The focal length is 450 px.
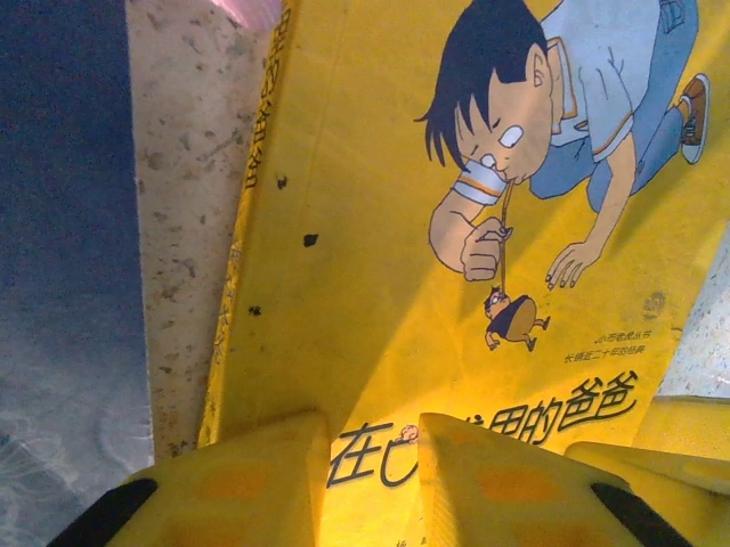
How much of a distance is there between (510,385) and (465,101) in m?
0.073

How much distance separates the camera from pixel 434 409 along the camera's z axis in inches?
4.15

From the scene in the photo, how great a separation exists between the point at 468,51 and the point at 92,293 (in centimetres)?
7.5

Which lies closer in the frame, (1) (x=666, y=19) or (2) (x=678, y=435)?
(1) (x=666, y=19)

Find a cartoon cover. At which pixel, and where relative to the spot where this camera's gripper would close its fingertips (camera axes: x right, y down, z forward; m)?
[479,205], offset (0.023, -0.049, 0.001)

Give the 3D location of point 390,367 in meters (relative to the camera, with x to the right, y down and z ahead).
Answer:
(0.005, 0.020, 0.095)

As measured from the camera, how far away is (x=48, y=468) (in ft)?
0.221

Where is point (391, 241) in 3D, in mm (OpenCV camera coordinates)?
(5, -6, 86)

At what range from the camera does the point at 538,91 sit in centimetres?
9.3

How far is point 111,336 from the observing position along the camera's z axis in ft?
0.213

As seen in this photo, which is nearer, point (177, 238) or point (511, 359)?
point (177, 238)

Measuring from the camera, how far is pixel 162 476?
6.4 cm

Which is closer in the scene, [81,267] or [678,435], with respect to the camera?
[81,267]

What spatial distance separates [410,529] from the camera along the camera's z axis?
113 millimetres

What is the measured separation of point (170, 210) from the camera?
0.078 metres

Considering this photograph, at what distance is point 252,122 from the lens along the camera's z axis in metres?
0.081

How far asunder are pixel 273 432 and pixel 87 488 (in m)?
0.030

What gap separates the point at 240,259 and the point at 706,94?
5.06 inches
